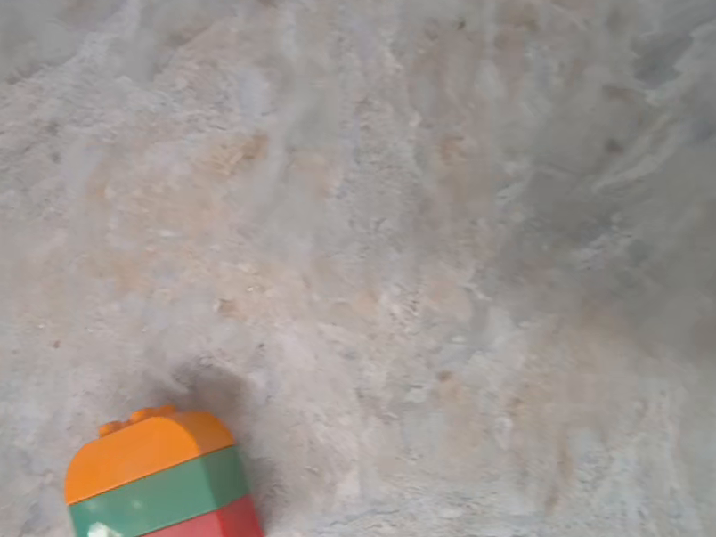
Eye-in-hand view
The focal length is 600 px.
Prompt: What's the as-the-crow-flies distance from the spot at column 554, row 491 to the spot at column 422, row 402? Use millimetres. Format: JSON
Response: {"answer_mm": 54}

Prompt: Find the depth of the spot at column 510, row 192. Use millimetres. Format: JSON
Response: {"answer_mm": 233}

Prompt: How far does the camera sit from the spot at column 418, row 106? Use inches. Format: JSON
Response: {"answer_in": 9.7}

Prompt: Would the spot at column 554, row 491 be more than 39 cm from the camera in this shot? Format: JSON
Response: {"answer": false}

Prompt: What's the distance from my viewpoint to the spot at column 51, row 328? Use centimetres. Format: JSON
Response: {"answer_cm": 27.2}

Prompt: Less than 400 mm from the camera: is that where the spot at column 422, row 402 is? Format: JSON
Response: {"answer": true}

